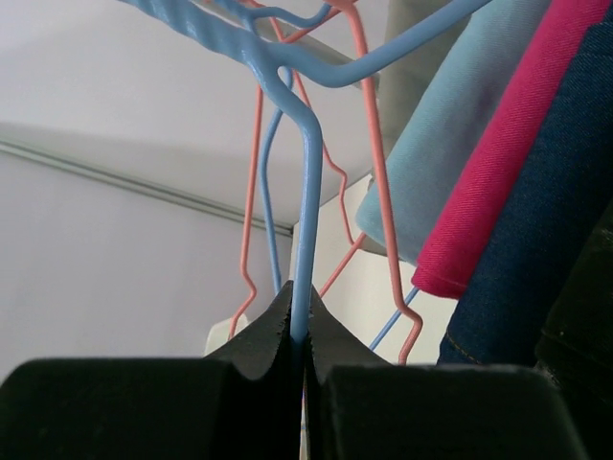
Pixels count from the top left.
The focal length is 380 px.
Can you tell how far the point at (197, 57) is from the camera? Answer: 578 millimetres
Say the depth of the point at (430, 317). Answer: 543 millimetres
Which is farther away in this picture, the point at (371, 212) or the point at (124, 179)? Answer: the point at (124, 179)
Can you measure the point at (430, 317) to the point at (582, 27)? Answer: 435 millimetres
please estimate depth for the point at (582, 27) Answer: 169 millimetres
